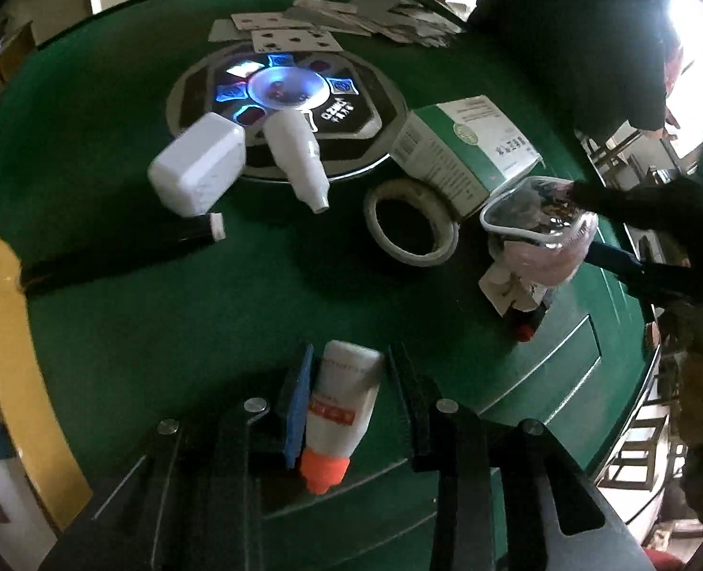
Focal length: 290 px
Operator: depth of the surface at x=242, y=295
Answer in meters.
Robot: 0.140
Operator: What distance separates the white square container at x=198, y=171 from the lit round console at x=288, y=89? Answer in meters.
Robot: 0.129
Operator: Is the lit round console at x=288, y=89 more than 0.39 m from where the picture was taken? (yes/no)
Robot: no
Operator: Which one is farther, camera-wise: the surface at x=372, y=55 or the orange cap at x=326, y=469?
Robot: surface at x=372, y=55
Operator: Estimate the camera's range to the surface at x=195, y=365. Answer in meters.
Robot: 0.124
Operator: how far away is the surface at x=195, y=365 from the orange cap at x=326, y=469
Answer in meters.
Robot: 0.077
Operator: How much distance separates the camera from the white square container at x=198, y=171? Answer in meters.
Robot: 0.114
